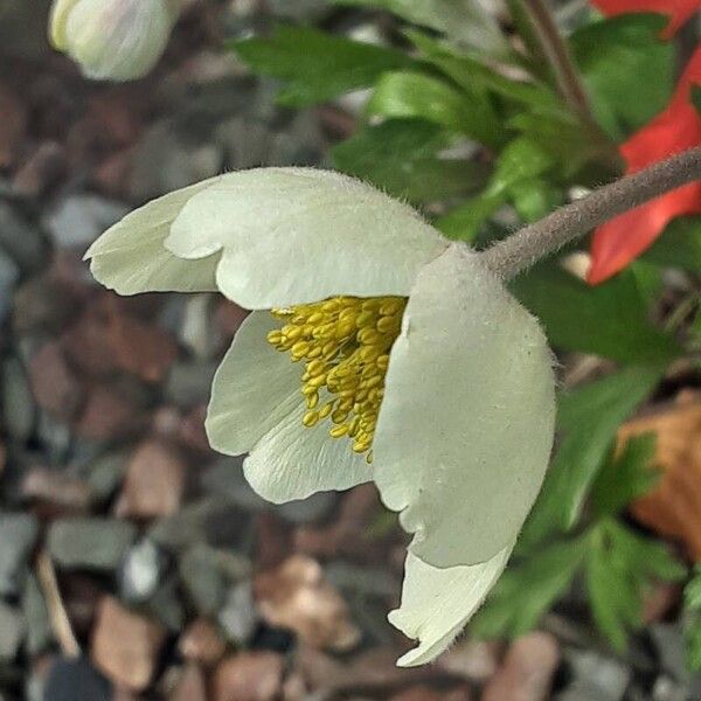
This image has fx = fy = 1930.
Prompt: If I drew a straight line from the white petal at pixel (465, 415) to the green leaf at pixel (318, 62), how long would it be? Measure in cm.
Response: 7.9

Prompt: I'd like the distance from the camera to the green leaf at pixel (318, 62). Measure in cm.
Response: 23.4

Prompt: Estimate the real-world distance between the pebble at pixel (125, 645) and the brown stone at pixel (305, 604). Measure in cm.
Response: 2.9

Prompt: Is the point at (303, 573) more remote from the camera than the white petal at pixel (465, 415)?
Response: Yes

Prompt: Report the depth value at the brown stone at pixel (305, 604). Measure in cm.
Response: 28.8

